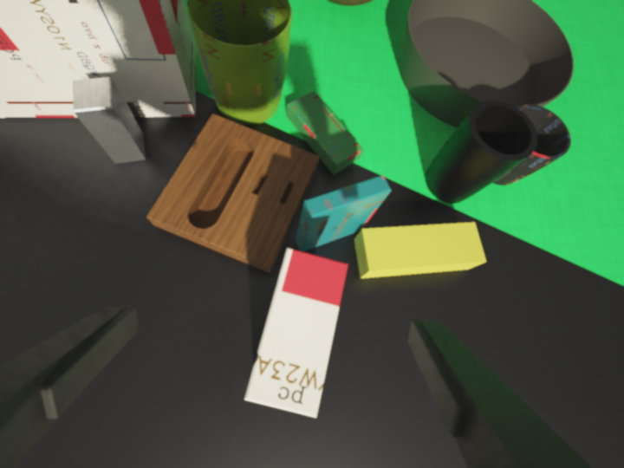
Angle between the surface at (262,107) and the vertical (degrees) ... 7 degrees
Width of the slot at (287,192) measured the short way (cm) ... 0.4 cm
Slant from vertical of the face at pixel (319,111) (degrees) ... 90 degrees
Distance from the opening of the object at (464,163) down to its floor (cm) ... 6.4 cm
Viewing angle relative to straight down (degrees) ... 21 degrees
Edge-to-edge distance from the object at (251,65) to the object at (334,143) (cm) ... 0.7 cm
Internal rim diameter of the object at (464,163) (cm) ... 3.7 cm
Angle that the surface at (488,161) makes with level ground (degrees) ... 90 degrees
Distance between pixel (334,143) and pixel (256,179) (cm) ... 6.7 cm
